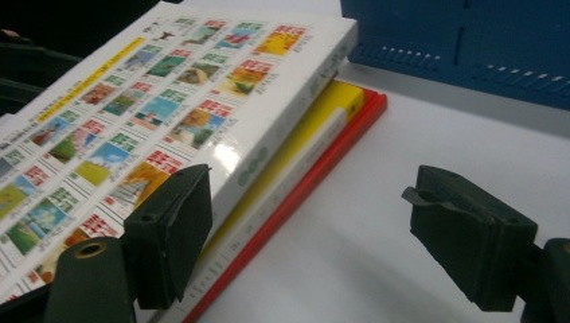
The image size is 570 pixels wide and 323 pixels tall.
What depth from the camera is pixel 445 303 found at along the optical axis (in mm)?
120

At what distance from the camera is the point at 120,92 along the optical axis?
0.19m

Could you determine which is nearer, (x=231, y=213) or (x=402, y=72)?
(x=231, y=213)

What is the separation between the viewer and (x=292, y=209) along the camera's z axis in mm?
161

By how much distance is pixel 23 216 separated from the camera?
0.15 metres

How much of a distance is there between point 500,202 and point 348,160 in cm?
11.0

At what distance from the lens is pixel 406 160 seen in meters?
0.17

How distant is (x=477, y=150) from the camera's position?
161 millimetres

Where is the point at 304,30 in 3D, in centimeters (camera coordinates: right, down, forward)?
(1.3, -8.5, 18.7)

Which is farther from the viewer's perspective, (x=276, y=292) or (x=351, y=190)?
(x=351, y=190)

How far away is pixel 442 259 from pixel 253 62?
5.79 inches

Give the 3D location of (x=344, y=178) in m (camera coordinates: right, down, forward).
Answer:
(0.035, 0.010, 0.172)

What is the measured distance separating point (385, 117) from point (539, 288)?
5.78 inches

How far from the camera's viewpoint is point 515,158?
15.2cm

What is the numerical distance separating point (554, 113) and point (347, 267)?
14.6 cm

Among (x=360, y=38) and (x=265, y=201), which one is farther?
(x=360, y=38)

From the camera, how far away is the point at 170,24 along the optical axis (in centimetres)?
23.2

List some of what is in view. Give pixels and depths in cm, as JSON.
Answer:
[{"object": "yellow book", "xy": [323, 127], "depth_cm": 16.6}, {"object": "picture book", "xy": [155, 101], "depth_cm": 17.8}]
